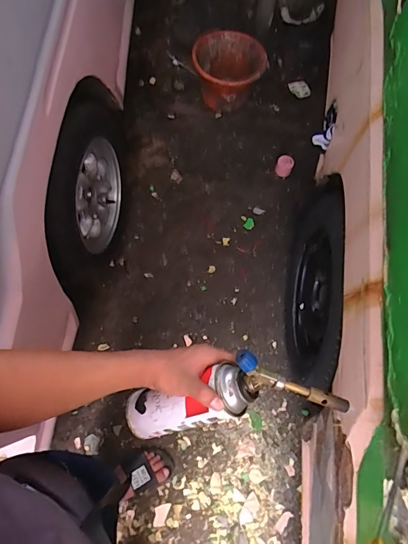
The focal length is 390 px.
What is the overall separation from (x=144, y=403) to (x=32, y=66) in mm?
578

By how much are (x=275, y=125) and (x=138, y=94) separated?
591 mm

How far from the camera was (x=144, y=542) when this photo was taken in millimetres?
1125

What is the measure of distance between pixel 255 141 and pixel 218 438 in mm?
1067

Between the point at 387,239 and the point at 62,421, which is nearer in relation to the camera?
the point at 387,239

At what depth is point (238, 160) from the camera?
1476mm

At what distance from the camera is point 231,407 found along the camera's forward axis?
1.506 ft

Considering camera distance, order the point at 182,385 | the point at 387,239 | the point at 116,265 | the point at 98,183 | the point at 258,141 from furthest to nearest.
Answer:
the point at 258,141 → the point at 116,265 → the point at 98,183 → the point at 387,239 → the point at 182,385

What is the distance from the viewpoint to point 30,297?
2.870 feet

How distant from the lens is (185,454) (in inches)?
46.64

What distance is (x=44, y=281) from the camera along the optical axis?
86.5 centimetres

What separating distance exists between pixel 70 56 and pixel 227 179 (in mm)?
778

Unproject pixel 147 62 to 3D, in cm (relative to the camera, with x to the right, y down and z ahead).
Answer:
(-21.8, -80.5, 147.7)

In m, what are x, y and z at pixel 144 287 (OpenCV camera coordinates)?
(-0.206, 0.052, 1.351)

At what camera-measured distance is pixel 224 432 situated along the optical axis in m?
1.200

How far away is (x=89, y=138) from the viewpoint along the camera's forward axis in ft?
3.440

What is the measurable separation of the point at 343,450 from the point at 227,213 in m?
0.908

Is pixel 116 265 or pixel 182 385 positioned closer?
pixel 182 385

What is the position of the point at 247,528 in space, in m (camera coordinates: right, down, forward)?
(0.126, 0.736, 1.128)

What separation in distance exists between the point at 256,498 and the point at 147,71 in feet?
5.076

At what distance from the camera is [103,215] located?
46.48 inches

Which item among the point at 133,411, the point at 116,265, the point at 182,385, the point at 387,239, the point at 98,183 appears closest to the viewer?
the point at 182,385

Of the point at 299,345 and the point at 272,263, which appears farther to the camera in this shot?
the point at 272,263
